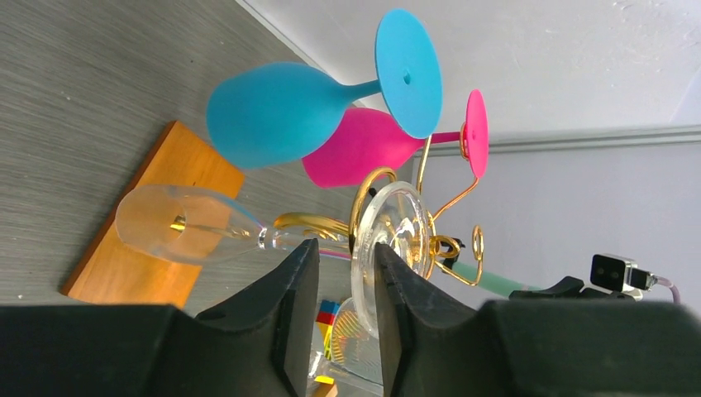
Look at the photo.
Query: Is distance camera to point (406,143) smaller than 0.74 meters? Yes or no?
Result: Yes
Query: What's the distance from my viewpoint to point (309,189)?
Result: I'd estimate 0.651 meters.
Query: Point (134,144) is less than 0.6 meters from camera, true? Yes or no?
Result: Yes
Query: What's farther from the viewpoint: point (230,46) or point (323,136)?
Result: That's point (230,46).
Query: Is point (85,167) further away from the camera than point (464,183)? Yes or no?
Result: No
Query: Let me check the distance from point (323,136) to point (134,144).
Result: roughly 0.254 meters
